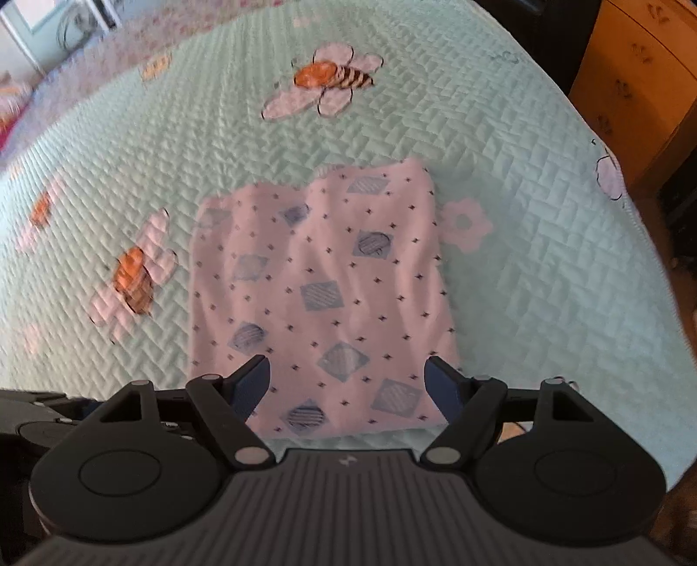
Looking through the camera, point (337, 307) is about 25 centimeters away.
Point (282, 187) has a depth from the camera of 29 centimeters.
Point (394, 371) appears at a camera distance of 23 centimeters.
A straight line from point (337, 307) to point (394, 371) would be 7 centimeters long.
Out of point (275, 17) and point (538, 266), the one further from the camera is point (275, 17).
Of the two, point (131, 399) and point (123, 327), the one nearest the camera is point (131, 399).
